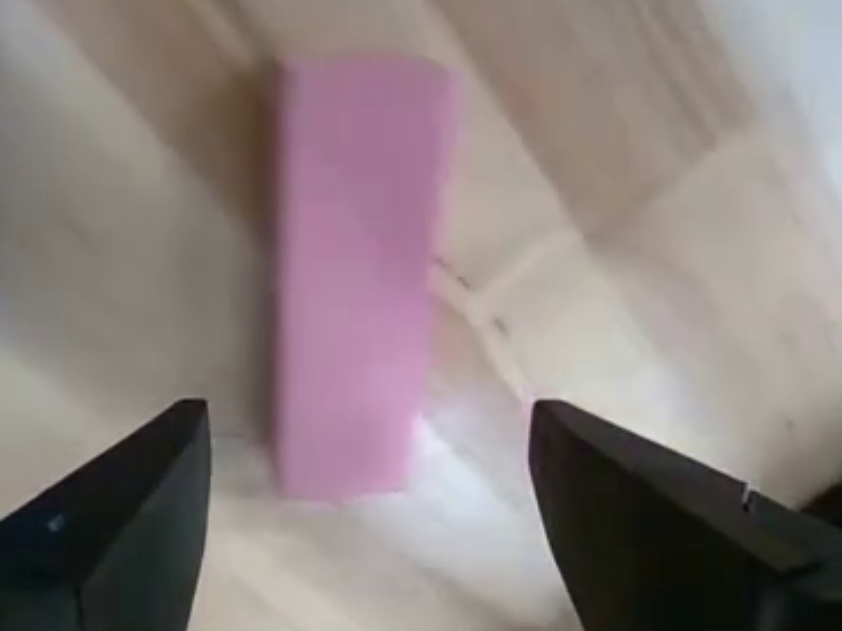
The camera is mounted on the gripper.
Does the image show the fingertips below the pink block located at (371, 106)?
yes
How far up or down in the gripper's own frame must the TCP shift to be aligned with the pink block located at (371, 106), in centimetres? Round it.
up 4 cm
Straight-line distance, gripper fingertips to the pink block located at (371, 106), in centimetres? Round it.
5 cm
